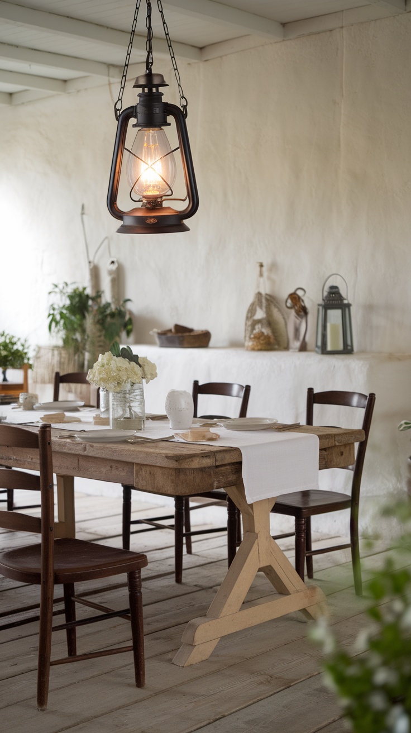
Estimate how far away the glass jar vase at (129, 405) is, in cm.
314.5
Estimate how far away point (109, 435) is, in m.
2.842
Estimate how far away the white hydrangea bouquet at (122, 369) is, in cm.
314.8
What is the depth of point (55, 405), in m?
3.797
